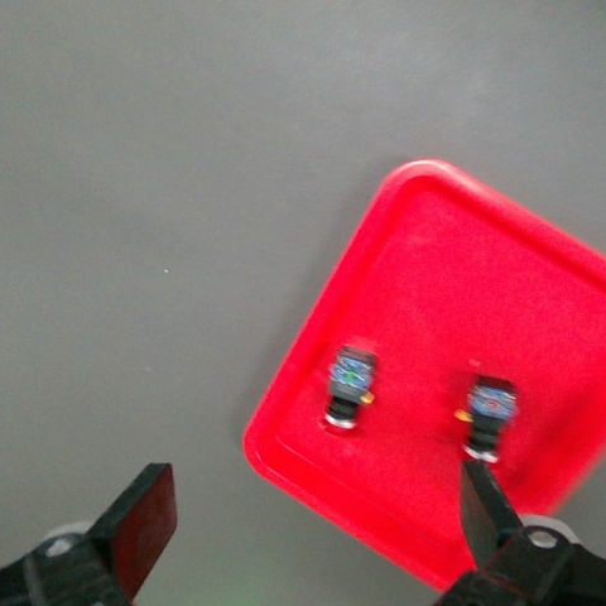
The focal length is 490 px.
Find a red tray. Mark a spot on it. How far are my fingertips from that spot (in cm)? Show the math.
Where the fingertips would meet: pixel (319, 493), depth ≈ 16.4 cm
Red tray: pixel (453, 283), depth ≈ 41.4 cm
Ahead = object depth − fingertip depth = 41.4 − 16.4 = 25.0 cm
Right of the fingertips ≈ 9.8 cm
Down from the fingertips ≈ -8.3 cm
Total distance = √(ahead² + right² + down²) = √(25.0² + 9.8² + (-8.3)²) = 28.1 cm
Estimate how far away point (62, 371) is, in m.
0.530
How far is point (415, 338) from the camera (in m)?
0.433
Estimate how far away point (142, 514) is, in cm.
12.8
